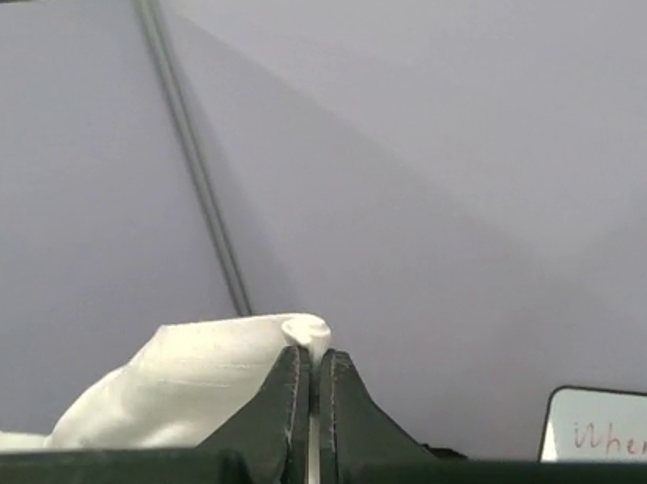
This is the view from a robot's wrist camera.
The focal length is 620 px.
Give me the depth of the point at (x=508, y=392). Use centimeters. It's about 94.6 cm away.
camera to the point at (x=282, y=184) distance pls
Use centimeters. I'd estimate 106.1 cm.
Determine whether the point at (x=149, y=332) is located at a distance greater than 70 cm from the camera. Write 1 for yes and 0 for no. 1
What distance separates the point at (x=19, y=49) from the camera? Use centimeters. It's roughly 92.1 cm from the lens.
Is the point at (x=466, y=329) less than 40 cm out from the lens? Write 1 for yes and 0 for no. 0
